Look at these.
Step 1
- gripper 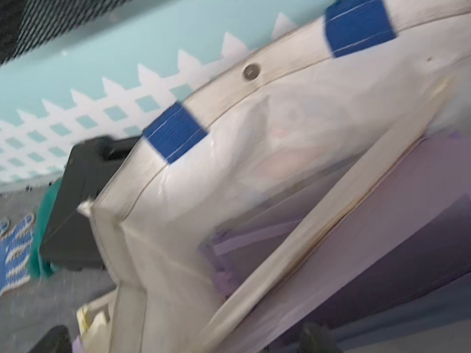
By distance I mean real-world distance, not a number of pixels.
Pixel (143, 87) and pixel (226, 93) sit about 23 cm from each other.
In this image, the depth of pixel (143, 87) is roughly 44 cm.
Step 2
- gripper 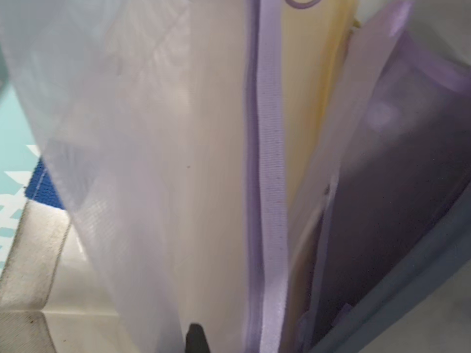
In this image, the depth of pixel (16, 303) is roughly 18 cm.
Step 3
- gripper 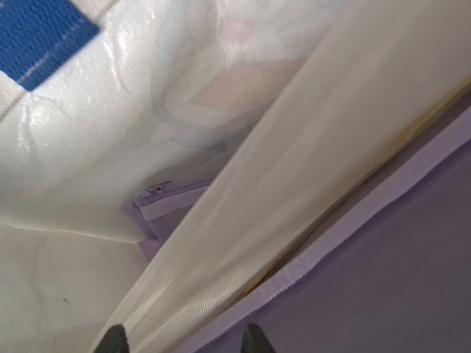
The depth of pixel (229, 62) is 18 cm.
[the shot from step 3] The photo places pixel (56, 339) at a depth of 14 cm.
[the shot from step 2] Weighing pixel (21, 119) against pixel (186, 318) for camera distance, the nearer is pixel (186, 318).
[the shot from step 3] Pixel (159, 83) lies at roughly 16 cm from the camera.
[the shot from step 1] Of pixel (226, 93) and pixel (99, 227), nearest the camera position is pixel (99, 227).
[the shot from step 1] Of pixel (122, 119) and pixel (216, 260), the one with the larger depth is pixel (122, 119).
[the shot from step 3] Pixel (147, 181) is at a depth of 22 cm.
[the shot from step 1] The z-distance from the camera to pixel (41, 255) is 46 cm.
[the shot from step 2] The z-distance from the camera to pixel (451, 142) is 24 cm.
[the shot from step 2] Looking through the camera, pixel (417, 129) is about 24 cm away.
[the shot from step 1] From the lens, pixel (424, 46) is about 24 cm away.
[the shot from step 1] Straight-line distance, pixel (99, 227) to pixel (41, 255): 33 cm.
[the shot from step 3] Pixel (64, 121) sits 14 cm from the camera.
